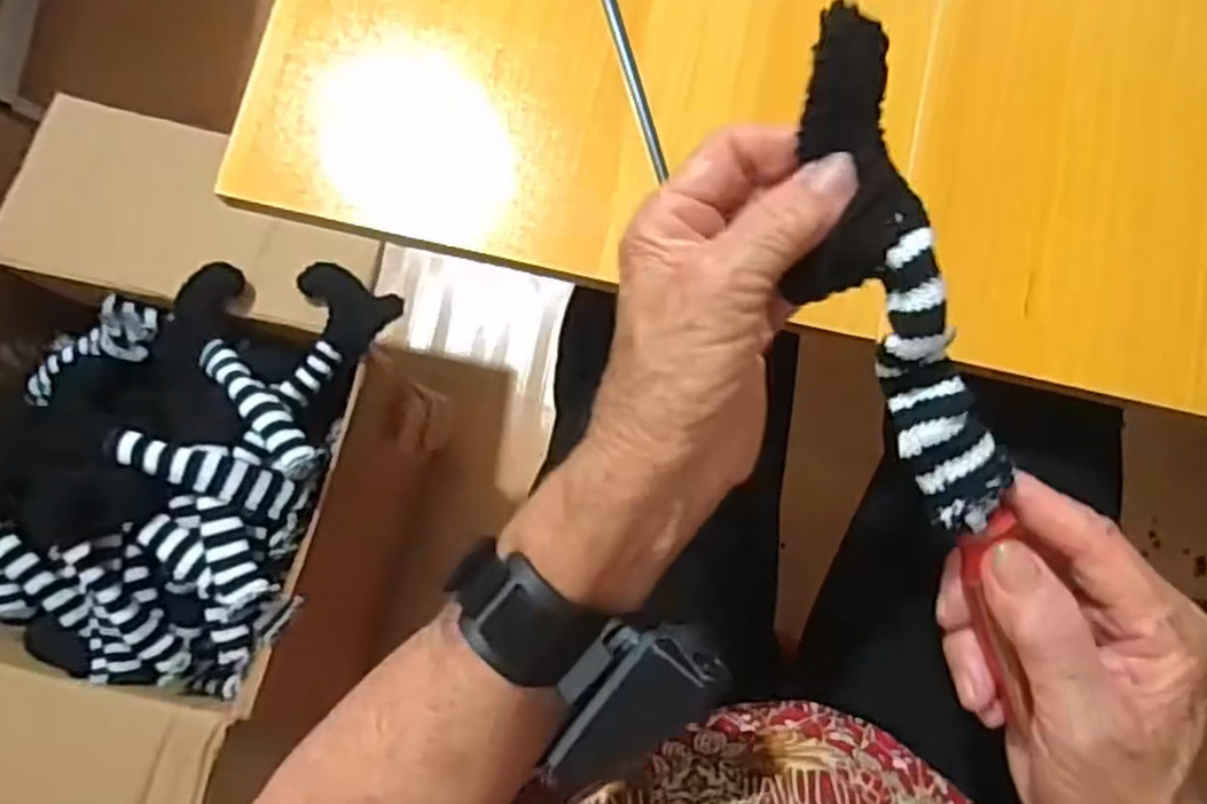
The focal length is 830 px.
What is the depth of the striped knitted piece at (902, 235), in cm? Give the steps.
Edge pixels: (822, 10), (976, 536)
Actual size ≈ 17.3 cm
Apparent size = √((976 − 822)² + (536 − 10)²) = 548 px
Distance from the camera = focal length × actual size ÷ apparent size = 830 × 17.3 ÷ 548 = 26.2 cm
